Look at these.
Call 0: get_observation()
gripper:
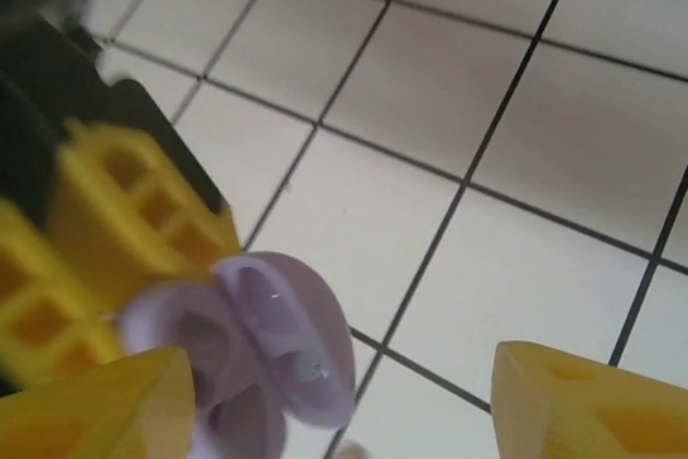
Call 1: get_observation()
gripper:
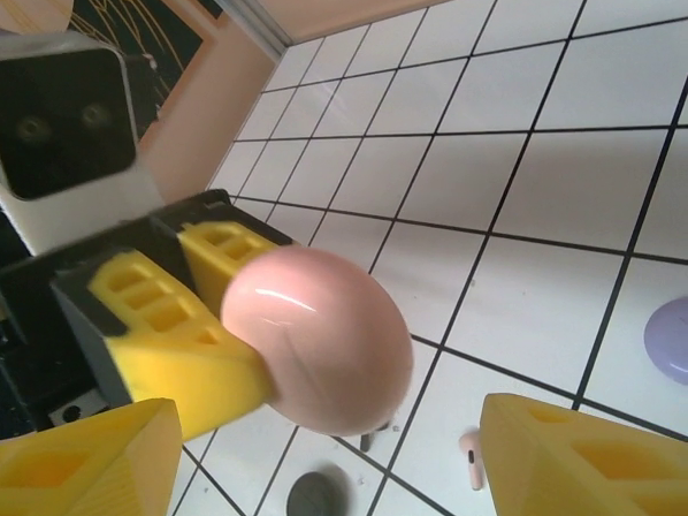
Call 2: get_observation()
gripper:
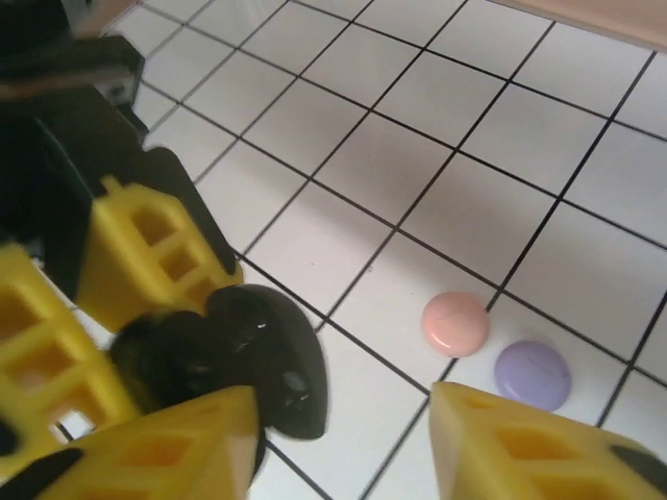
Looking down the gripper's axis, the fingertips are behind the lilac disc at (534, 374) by 14.5cm.
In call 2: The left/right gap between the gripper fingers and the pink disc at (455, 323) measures 8.7cm to the right.
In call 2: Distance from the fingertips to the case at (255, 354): 2.4cm.
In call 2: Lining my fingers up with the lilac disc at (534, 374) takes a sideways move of 13.4cm to the right.
